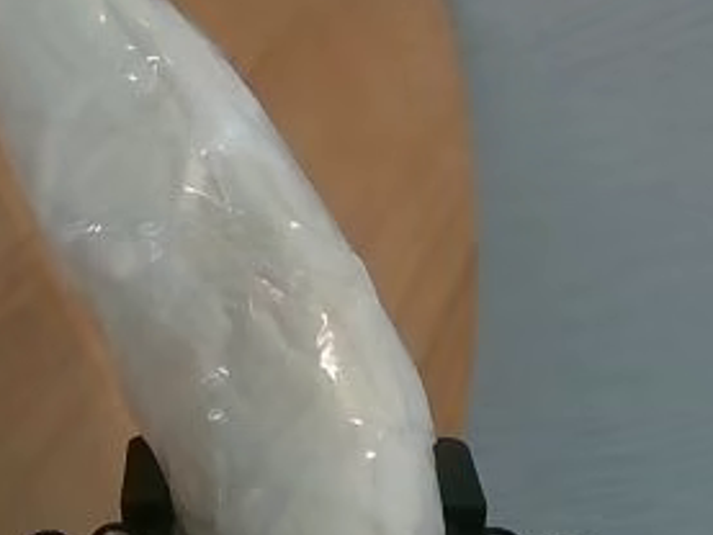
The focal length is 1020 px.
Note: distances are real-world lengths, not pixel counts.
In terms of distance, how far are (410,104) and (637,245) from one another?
14.6 cm

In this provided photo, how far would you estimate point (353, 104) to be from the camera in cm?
36.7

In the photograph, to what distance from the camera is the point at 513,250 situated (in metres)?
0.515

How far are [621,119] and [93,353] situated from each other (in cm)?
31.1

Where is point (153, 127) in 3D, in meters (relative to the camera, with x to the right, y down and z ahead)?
(-0.029, -0.020, 0.141)

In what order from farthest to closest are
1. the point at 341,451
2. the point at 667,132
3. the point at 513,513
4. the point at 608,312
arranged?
1. the point at 513,513
2. the point at 608,312
3. the point at 667,132
4. the point at 341,451

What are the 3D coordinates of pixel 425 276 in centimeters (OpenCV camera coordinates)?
(2.4, 0.3, 37.3)

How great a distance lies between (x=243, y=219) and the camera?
141 millimetres

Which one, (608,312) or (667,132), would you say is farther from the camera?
(608,312)

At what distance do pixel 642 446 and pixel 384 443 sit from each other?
0.406 metres

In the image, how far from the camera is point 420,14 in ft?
1.428

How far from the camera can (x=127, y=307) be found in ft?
0.463

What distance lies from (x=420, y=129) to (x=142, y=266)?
0.275m

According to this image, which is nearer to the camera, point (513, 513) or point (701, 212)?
point (701, 212)

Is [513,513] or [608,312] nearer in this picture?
[608,312]

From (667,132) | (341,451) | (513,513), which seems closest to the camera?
(341,451)

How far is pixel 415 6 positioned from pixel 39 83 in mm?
312

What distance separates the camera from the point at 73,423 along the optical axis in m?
0.221

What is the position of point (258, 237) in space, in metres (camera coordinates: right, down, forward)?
(-0.014, -0.004, 0.141)

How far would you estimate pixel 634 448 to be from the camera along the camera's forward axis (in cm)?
51.9

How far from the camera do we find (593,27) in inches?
18.18

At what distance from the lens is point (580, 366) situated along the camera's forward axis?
51.9cm

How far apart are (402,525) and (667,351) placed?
383 millimetres
